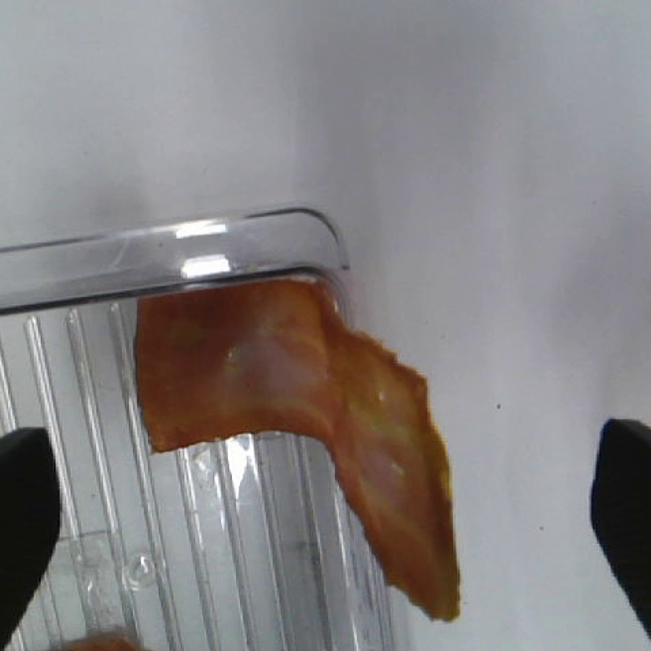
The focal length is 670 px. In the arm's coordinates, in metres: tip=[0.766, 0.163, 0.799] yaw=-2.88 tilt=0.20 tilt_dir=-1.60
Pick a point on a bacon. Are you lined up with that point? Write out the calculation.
Bacon: at (261, 356)
Going straight down, the gripper lands at: (308, 372)
Error right in the image: about -0.012 m
Error up in the image: about 0.004 m
Image right, in the arm's axes = (cos(yaw), sin(yaw)) = (cos(-2.88), sin(-2.88)) = (-0.966, -0.259)
Image up, in the arm's axes = (-sin(yaw), cos(yaw)) = (0.259, -0.966)
Move = error right * image right + error up * image up = -0.012 * (-0.966, -0.259) + 0.004 * (0.259, -0.966) = (0.013, -0.001) m
Goal = tip + move = (0.766, 0.163) + (0.013, -0.001) = (0.779, 0.162) m
Distance to move = sqrt(0.013^2 + (-0.001)^2) = 0.013 m
Lined up (within 0.02 m)? 0.013 < 0.02, so yes
